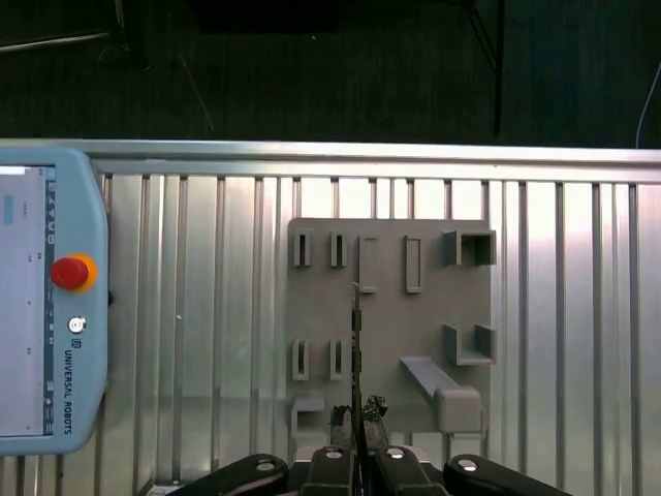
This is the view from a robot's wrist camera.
<question>Tell me the distance from the viewpoint to the point at (544, 410). Reply in plain English.</question>
<answer>The camera is 420 millimeters from the point at (544, 410).</answer>
<question>Tell me the distance from the viewpoint to the grey tray at (387, 321). Reply in plain English.</question>
<answer>The camera is 415 millimeters from the grey tray at (387, 321).</answer>
<question>Tell me the distance from the viewpoint to the point at (423, 165). Reply in plain English.</question>
<answer>The camera is 430 millimeters from the point at (423, 165).</answer>
<question>Tell me the distance from the viewpoint to the point at (592, 440). Reply in plain English.</question>
<answer>The camera is 420 millimeters from the point at (592, 440).</answer>
<question>Tell me the distance from the viewpoint to the point at (598, 423). Reply in plain English.</question>
<answer>The camera is 420 millimeters from the point at (598, 423).</answer>
<question>Tell me the distance from the viewpoint to the point at (34, 419). Reply in plain English.</question>
<answer>The camera is 386 millimeters from the point at (34, 419).</answer>
<question>How far back from the lens is the point at (259, 287)? Reply in plain English.</question>
<answer>That's 422 millimeters.</answer>
